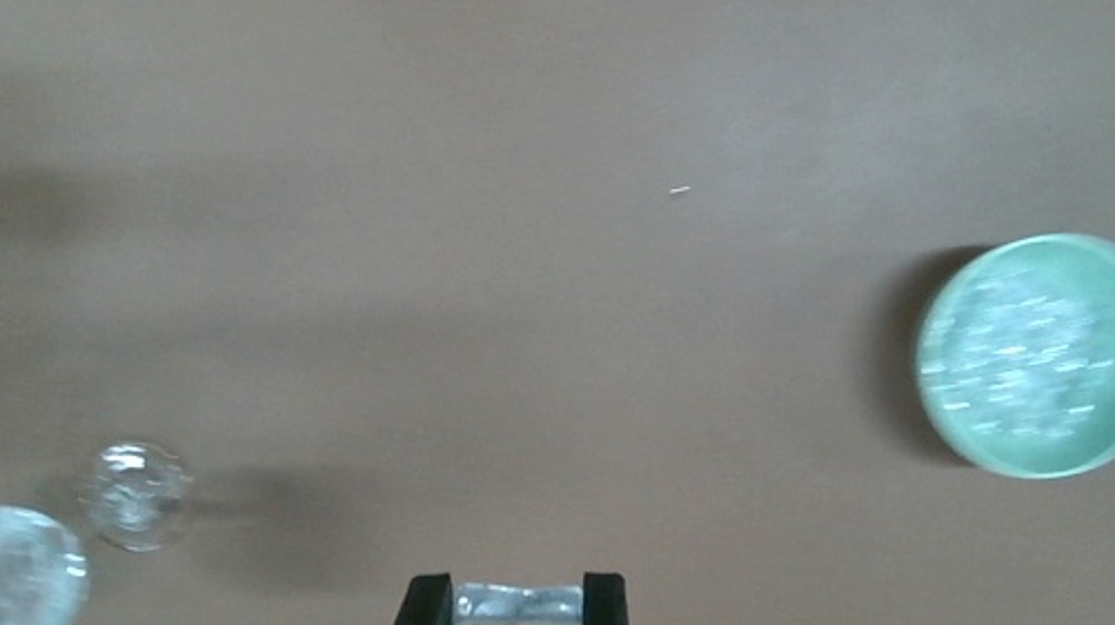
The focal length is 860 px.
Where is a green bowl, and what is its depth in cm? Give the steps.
Pixel: (1049, 343)
Endpoints: (1020, 240), (1077, 471)
Size in pixels = sqrt((1077 - 1020)**2 + (471 - 240)**2) = 238 px
Actual size ~ 13.4 cm
Distance = focal length * actual size / size in pixels = 860 * 13.4 / 238 = 48.4 cm
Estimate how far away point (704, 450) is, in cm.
52.9
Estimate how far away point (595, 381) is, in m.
0.53
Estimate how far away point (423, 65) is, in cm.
50.8
